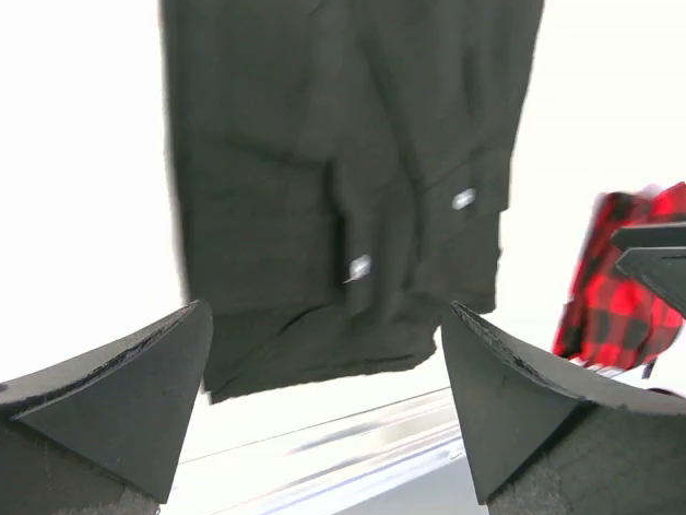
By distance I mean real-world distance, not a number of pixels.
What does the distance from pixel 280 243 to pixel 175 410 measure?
0.416ft

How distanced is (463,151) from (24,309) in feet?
0.84

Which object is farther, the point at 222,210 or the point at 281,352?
the point at 281,352

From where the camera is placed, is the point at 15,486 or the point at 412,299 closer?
the point at 15,486

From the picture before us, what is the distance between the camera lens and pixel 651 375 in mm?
700

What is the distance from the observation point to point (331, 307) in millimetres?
260

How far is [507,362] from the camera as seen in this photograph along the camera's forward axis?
0.09 meters

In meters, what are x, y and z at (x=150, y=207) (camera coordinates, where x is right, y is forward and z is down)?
(-0.087, 0.192, -0.023)

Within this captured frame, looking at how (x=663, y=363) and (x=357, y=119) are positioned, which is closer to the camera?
(x=357, y=119)

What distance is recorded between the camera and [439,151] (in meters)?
0.27

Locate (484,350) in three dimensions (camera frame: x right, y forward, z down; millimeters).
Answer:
(34, 104, 23)

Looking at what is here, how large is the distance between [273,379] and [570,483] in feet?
0.70

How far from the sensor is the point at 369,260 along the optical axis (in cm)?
26.5

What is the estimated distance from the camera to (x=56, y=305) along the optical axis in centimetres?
18.2

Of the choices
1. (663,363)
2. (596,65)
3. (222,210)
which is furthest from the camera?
(663,363)

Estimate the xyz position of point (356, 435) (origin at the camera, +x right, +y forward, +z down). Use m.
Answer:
(0.010, 0.325, 0.135)

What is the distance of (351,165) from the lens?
0.24 metres

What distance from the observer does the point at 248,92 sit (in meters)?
0.20

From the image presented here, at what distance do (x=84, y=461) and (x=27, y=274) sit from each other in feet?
0.43

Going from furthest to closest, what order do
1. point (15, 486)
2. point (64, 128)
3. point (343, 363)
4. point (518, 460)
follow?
1. point (343, 363)
2. point (64, 128)
3. point (518, 460)
4. point (15, 486)

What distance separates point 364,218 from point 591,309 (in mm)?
327

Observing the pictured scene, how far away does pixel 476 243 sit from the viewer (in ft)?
1.07

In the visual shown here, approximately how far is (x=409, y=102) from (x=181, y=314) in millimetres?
182
